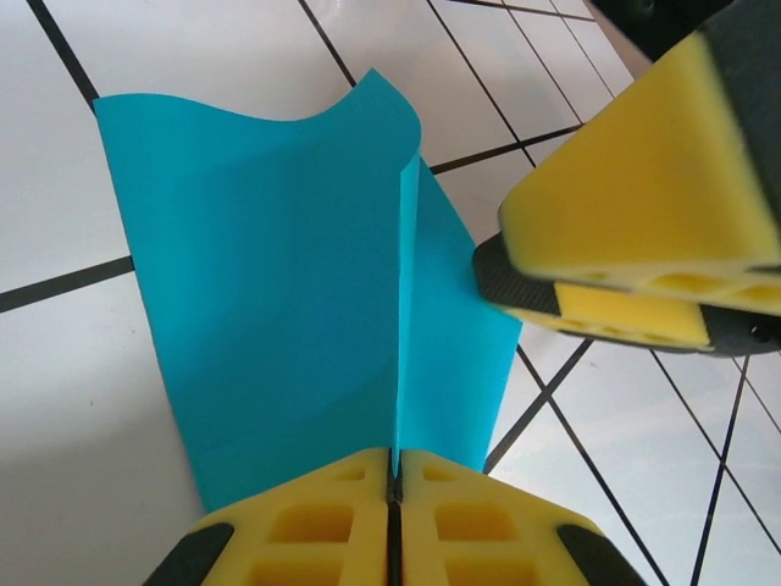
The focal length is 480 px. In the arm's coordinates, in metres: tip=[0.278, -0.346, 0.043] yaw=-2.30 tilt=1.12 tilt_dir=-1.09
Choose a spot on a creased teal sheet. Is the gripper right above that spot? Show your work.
Creased teal sheet: pixel (323, 330)
Spot straight below the gripper: (311, 494)
Error right in the image ≈ -0.004 m
Error up in the image ≈ 0.041 m
Image right, in the arm's axes = (cos(yaw), sin(yaw)) = (cos(-2.30), sin(-2.30)) = (-0.666, -0.746)
Image up, in the arm's axes = (-sin(yaw), cos(yaw)) = (0.746, -0.666)
Move = error right × image right + error up × image up = -0.004 × (-0.666, -0.746) + 0.041 × (0.746, -0.666) = (0.033, -0.024) m
Goal = tip + move = (0.278, -0.346) + (0.033, -0.024) = (0.311, -0.370) m
Distance to move = √(0.033² + (-0.024)²) = 0.041 m
Lined up (within 0.02 m)? 0.041 ≥ 0.02, so no
